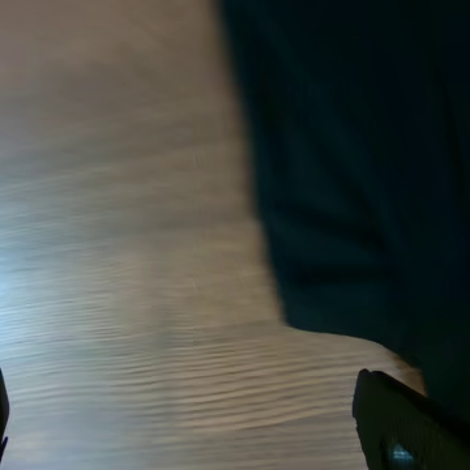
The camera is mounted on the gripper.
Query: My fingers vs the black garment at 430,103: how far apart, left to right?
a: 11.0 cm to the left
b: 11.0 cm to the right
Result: b
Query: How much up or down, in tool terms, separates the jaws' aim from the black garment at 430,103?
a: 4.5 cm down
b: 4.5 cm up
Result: b
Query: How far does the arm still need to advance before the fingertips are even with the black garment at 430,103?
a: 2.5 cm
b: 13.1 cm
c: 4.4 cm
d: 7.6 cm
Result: b
